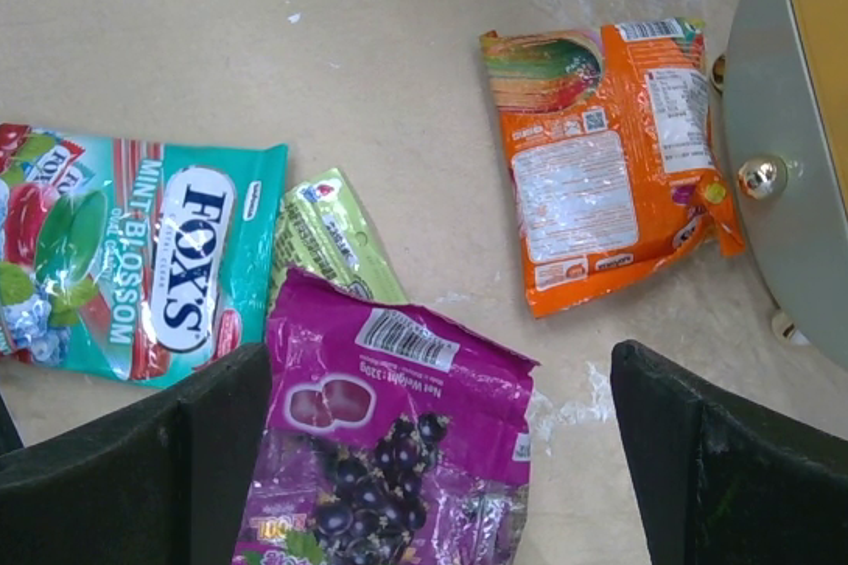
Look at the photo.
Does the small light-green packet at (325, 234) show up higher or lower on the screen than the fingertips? higher
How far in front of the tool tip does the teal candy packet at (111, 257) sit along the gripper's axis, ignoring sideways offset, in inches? approx. 4.6 inches
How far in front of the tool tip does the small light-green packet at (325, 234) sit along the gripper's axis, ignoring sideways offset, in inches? approx. 5.8 inches
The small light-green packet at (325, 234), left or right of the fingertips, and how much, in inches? left 2.5 inches
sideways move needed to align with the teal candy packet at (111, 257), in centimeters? left 16.3 centimeters
